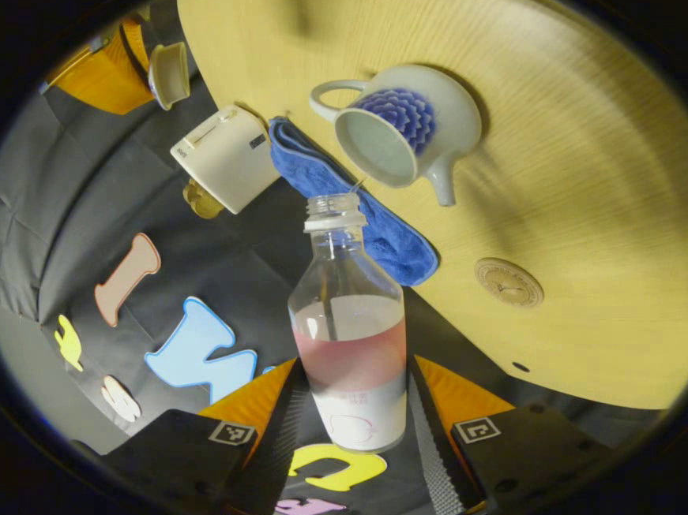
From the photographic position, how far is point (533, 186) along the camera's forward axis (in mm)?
143

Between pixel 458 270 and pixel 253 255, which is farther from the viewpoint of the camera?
pixel 253 255

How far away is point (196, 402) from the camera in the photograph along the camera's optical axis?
49.6 cm

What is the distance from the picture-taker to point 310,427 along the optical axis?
50.7cm

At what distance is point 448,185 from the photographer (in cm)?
14.1

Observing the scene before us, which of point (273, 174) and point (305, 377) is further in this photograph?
point (273, 174)

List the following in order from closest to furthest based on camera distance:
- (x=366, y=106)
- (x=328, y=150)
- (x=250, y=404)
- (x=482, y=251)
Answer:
(x=250, y=404)
(x=366, y=106)
(x=482, y=251)
(x=328, y=150)

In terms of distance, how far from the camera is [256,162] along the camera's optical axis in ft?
1.570

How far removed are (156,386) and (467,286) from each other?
0.862 m

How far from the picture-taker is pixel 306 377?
12.5 cm

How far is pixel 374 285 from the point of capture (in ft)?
0.348

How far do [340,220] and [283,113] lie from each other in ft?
1.063

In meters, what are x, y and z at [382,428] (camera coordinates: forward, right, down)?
(0.113, 0.022, 0.113)

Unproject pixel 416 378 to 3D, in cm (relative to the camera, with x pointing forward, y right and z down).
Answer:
(10.5, 3.5, 6.6)

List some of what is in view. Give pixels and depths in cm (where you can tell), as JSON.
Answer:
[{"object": "table", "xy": [592, 202]}, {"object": "bottle", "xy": [351, 336], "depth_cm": 9.9}, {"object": "lid", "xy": [166, 72]}, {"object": "coaster", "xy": [509, 282], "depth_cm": 26.3}, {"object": "blue cloth", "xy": [391, 241], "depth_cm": 41.1}, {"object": "teapot", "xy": [407, 127], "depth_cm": 11.2}]

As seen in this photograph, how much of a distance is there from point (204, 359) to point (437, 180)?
0.659 meters

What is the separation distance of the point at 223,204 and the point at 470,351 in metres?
0.753

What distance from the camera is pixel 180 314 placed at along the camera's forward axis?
0.541 meters
